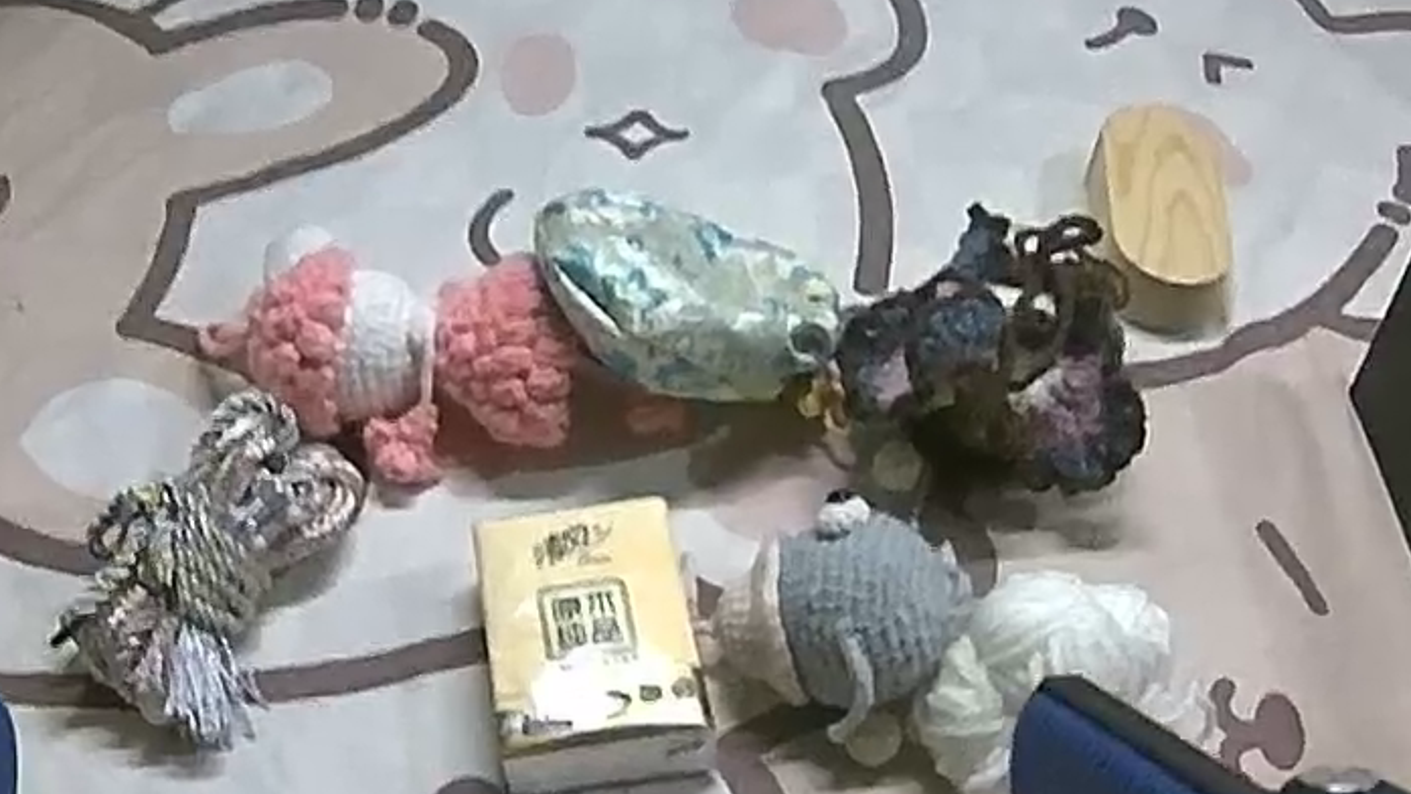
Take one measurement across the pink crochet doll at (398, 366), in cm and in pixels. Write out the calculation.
Actual span ≈ 6.0 cm
Endpoints: (386, 483), (407, 284)
Apparent span = √((407 - 386)² + (483 - 284)²) = 200 px
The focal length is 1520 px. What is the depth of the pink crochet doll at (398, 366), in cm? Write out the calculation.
Depth = focal length · actual span / apparent span = 1520 · 6.0 / 200 = 45.6 cm
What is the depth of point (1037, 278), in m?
0.426
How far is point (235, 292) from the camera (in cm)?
51.7
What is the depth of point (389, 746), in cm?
39.4
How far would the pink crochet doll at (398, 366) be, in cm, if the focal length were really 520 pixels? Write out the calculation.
Depth = focal length · actual span / apparent span = 520 · 6.0 / 200 = 15.6 cm
